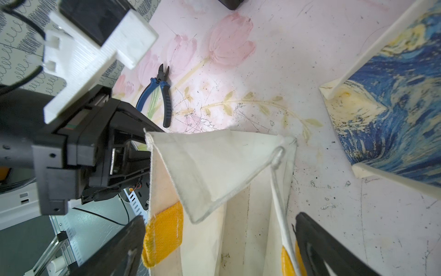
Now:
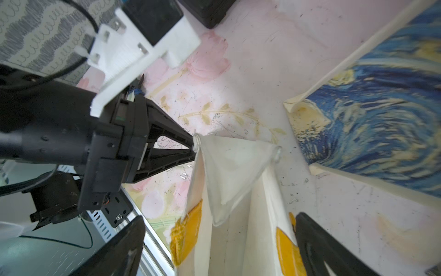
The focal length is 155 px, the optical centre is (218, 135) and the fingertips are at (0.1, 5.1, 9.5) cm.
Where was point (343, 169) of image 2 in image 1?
[402, 173]
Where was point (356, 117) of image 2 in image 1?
[430, 101]
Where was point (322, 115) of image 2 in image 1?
[373, 101]
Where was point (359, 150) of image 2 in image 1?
[431, 149]
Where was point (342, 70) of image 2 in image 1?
[405, 28]
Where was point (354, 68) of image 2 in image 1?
[428, 21]
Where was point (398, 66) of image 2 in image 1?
out of view
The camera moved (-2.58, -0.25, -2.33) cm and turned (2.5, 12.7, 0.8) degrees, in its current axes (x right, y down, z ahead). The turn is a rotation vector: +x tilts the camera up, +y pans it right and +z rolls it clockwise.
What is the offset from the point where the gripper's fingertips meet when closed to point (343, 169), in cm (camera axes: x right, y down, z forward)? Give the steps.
Match in image 1: (402, 173)
Lens distortion: small
Corrected for the turn = (402, 173) rotated by (-2.5, -12.7, -0.8) degrees = (337, 170)
Parallax in x = 337 - 343 = -6 px, too small to triangulate
Estimated depth ≈ 21.5 cm
Right of the camera ≈ 17.4 cm
Down from the camera ≈ 4.5 cm
From the fingertips = (right, down, depth) - fingertips = (17.4, 4.5, 21.5) - (0.1, 5.1, 9.5) = (17.3, -0.6, 12.0) cm
Is that point where the fingertips would close? no
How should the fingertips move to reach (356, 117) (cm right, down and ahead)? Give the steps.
Match in image 1: (430, 101)
Lens distortion: small
Corrected for the turn = (430, 101) rotated by (-2.5, -12.7, -0.8) degrees = (352, 112)
Parallax in y = 112 - 117 = -5 px, too small to triangulate
Estimated depth ≈ 20.4 cm
Right of the camera ≈ 18.3 cm
Down from the camera ≈ -2.1 cm
From the fingertips = (right, down, depth) - fingertips = (18.3, -2.1, 20.4) - (0.1, 5.1, 9.5) = (18.2, -7.2, 10.9) cm
Is that point where the fingertips would close? no
